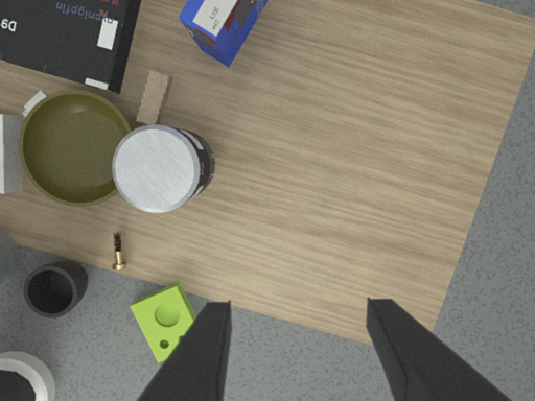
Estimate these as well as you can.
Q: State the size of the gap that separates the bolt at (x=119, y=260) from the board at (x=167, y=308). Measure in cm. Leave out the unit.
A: 4
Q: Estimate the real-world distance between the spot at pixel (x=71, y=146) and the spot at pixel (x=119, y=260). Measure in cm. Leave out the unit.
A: 13
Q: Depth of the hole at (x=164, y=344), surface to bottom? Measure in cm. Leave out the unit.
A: 1
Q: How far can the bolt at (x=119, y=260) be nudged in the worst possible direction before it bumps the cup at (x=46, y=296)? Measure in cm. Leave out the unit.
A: 3
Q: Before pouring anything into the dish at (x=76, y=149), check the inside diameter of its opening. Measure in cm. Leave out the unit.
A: 11
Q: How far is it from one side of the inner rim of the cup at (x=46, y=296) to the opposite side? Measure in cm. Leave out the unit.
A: 5
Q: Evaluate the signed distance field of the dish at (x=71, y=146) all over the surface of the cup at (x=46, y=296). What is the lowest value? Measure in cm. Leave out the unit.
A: 6
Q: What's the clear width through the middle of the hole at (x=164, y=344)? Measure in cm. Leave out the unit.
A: 1
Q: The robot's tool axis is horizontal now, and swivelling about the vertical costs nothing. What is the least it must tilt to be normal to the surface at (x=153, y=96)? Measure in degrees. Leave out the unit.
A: 90
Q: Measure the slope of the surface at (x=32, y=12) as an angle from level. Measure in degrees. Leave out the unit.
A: 0
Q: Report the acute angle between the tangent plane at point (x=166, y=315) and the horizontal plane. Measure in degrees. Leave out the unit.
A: 0
